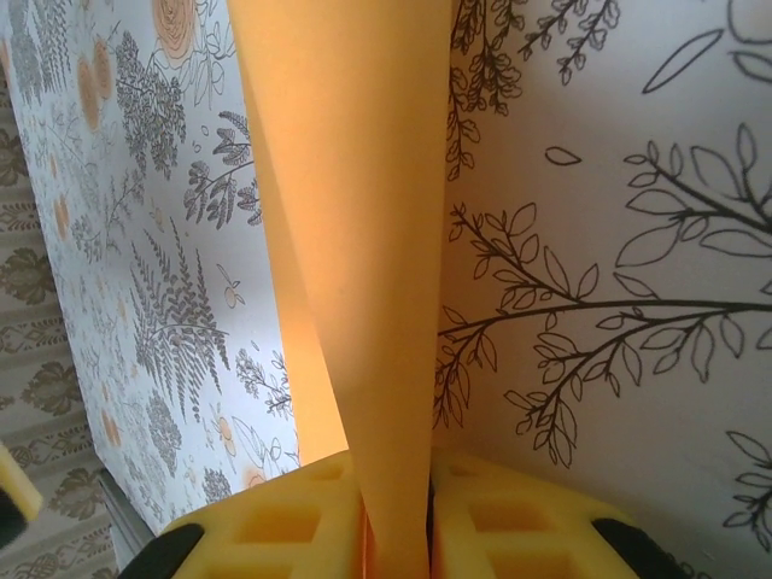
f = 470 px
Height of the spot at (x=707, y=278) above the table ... 0.0 centimeters.
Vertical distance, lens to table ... 6.8 centimeters.
